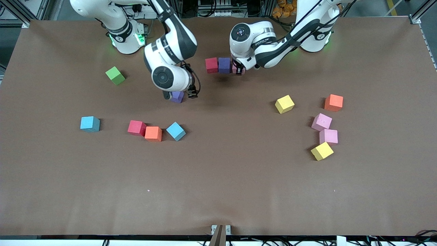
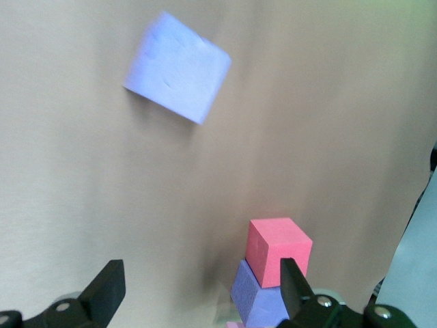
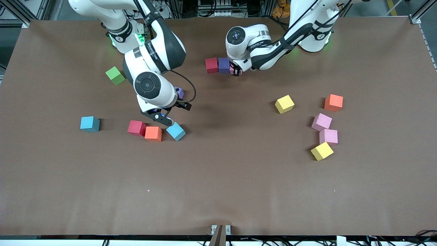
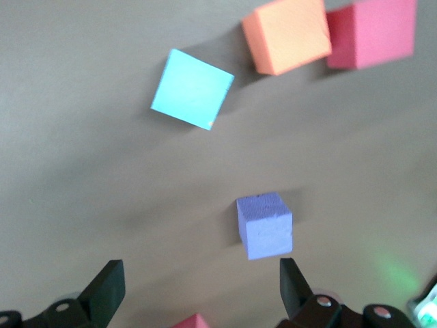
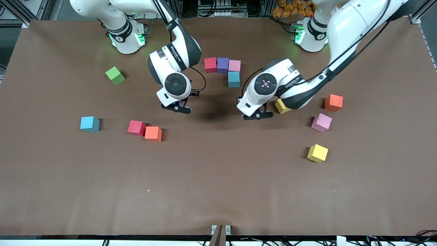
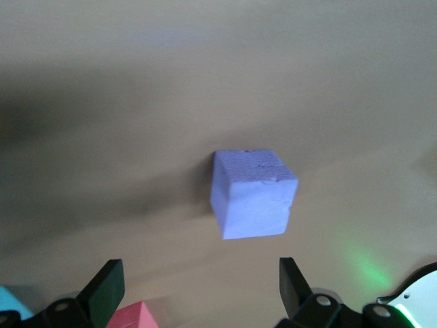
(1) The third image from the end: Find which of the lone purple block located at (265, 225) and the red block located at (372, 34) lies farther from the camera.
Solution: The lone purple block.
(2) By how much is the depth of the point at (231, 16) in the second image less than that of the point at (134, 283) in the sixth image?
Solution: 6.1cm.
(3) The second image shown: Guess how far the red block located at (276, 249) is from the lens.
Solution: 30.6cm.
